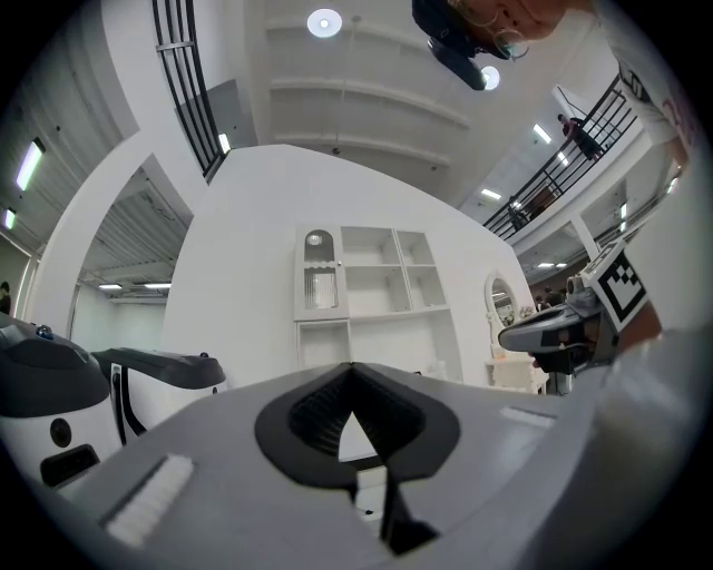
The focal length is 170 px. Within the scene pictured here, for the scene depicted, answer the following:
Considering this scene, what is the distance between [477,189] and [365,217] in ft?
16.976

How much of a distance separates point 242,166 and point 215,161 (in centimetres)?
50.7

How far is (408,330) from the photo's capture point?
3.974ft

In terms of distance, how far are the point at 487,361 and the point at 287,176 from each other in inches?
108.54

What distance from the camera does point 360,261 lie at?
135.4cm

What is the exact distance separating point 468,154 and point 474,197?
1437 millimetres

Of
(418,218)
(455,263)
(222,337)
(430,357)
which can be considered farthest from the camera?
(418,218)

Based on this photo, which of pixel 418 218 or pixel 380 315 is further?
pixel 418 218

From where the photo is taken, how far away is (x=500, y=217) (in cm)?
404.6

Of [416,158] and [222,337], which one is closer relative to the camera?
[222,337]

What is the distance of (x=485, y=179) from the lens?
3.927m

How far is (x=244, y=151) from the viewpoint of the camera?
1728 mm

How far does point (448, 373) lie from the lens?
3.395 ft

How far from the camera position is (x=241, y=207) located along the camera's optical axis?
1.354m

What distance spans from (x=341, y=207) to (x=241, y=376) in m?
1.611

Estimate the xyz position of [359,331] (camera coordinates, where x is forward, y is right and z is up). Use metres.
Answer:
(1.142, 0.034, -0.333)

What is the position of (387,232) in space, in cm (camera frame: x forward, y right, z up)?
(125.5, 25.3, 39.7)

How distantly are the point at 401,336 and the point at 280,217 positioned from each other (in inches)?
55.94

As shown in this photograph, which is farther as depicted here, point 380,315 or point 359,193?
point 359,193

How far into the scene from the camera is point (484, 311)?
1.437 metres

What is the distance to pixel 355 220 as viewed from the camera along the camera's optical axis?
4.946ft

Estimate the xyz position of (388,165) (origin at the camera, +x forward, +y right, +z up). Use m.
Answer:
(4.663, 1.078, 3.767)

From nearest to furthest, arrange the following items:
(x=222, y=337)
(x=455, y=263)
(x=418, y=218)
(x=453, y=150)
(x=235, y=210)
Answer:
1. (x=222, y=337)
2. (x=235, y=210)
3. (x=455, y=263)
4. (x=418, y=218)
5. (x=453, y=150)
